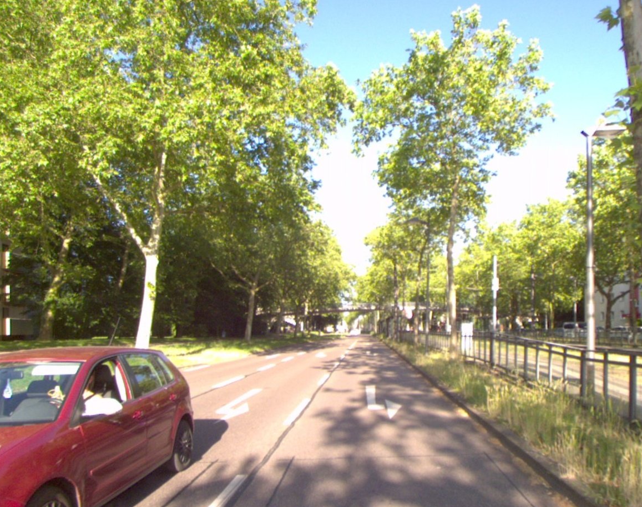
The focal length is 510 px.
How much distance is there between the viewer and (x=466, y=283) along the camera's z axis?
6464 cm

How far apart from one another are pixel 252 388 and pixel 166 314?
33.7 m

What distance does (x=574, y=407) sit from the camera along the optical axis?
725cm

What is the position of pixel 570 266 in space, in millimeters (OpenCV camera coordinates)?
(22585, 1173, 44826)

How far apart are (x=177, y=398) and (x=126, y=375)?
0.96m

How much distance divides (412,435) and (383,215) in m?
21.1

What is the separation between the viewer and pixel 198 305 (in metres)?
54.4

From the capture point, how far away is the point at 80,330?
120 feet

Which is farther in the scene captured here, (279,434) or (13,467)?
(279,434)

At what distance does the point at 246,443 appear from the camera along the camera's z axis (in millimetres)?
7400

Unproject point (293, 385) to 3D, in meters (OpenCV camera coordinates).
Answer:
(-0.86, 3.97, 14.85)

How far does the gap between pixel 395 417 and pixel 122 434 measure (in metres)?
5.77

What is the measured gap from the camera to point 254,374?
1894 cm

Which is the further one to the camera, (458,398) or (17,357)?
(17,357)

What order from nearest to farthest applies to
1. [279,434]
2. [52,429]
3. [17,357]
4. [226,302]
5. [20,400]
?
[52,429]
[20,400]
[279,434]
[17,357]
[226,302]

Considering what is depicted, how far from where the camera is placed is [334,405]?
1074 cm

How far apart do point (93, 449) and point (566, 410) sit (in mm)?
6644

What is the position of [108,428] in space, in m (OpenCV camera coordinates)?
(-1.63, 1.34, 3.81)

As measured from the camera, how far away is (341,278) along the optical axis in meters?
61.9

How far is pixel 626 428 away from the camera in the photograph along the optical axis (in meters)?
5.89

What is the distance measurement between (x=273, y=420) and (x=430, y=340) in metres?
18.3

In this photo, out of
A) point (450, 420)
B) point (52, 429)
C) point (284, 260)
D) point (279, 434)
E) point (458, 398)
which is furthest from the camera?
point (284, 260)

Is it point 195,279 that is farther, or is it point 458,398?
point 195,279
